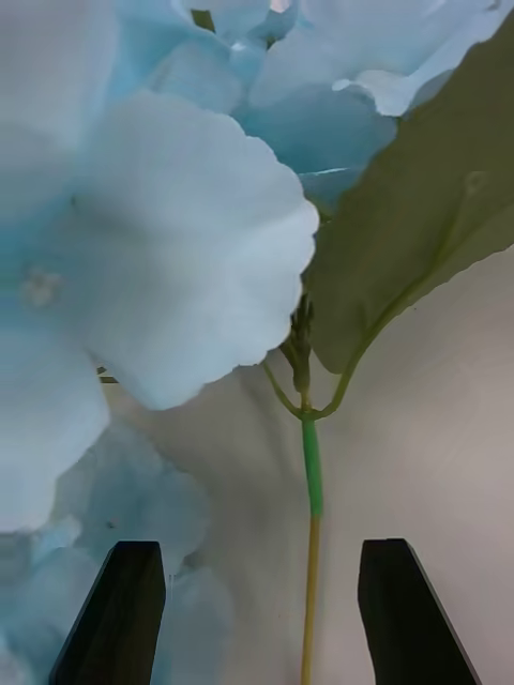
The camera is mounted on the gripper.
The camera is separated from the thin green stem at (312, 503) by 13.8 cm.
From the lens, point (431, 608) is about 8.4 cm away.
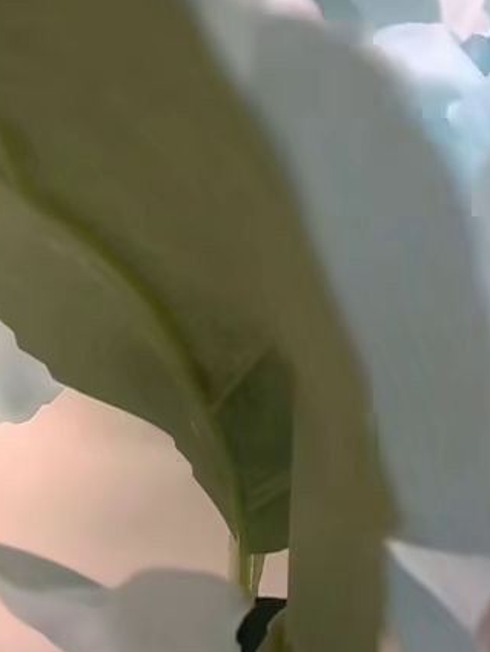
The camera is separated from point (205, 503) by 19.3 cm.
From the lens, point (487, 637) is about 20.3 cm away.
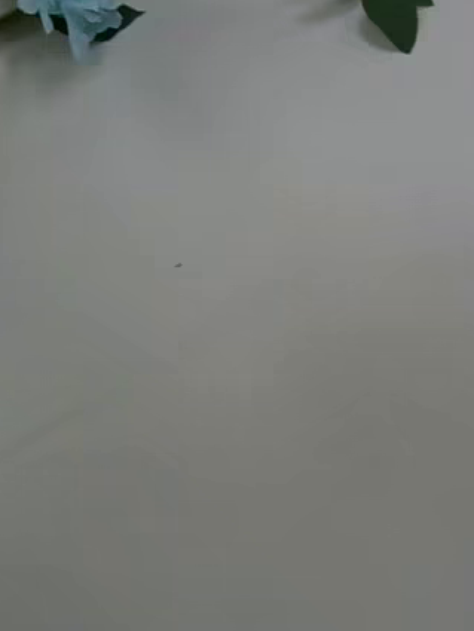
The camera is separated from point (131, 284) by 39.1 cm.
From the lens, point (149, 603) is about 27.1 cm away.
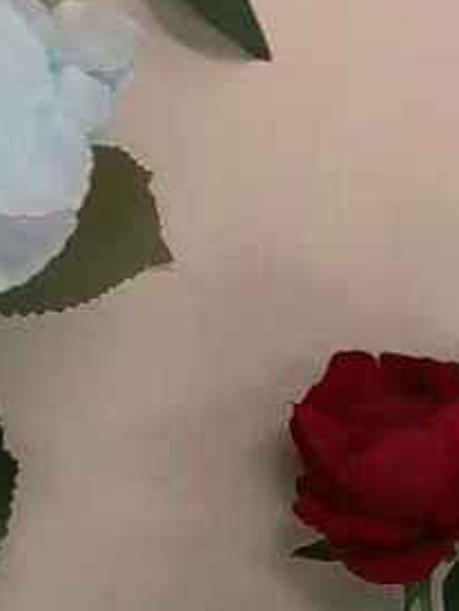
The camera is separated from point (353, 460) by 29.4 cm.
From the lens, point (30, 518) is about 30.4 cm away.
